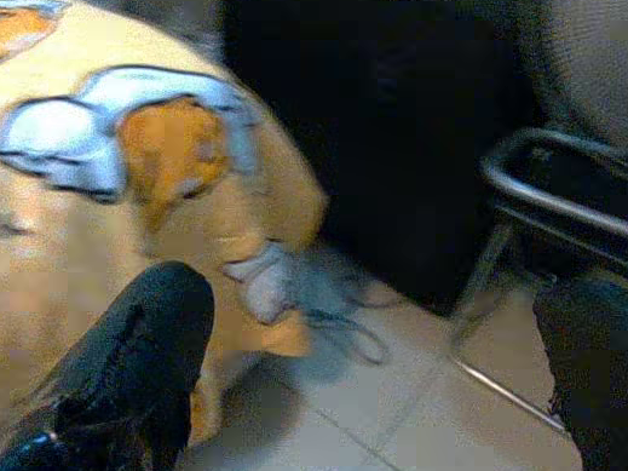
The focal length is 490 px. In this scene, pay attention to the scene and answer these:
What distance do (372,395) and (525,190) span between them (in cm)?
44.3

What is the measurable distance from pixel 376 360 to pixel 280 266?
1.162 ft

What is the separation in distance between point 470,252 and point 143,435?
866mm

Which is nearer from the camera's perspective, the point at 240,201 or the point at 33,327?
the point at 33,327

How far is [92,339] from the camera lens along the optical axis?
0.07m

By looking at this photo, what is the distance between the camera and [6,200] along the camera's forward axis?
406 millimetres

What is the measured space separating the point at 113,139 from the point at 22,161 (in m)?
0.08

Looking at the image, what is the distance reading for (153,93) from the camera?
1.615 ft

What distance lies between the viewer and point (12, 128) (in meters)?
0.42

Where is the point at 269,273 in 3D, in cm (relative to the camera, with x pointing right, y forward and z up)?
(-5.7, 63.6, -4.9)

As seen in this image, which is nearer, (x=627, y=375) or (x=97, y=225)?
(x=627, y=375)

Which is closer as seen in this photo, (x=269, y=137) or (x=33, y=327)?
(x=33, y=327)

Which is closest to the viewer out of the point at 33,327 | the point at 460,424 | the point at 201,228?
the point at 33,327

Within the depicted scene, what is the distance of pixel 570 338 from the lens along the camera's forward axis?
0.09 meters

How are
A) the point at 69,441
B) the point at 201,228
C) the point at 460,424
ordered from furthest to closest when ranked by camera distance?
the point at 460,424 → the point at 201,228 → the point at 69,441

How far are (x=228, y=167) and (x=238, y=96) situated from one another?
3.48 inches

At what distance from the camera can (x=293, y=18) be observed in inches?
37.35

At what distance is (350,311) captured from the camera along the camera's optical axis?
97.9cm

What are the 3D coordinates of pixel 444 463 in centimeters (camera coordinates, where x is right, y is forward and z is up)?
(21.3, 78.1, -37.1)

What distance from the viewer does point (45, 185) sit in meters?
0.42

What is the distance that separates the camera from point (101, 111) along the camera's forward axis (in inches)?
18.08

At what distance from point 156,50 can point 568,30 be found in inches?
20.27

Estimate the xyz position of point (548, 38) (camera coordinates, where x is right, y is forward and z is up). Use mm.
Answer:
(323, 666, 271)
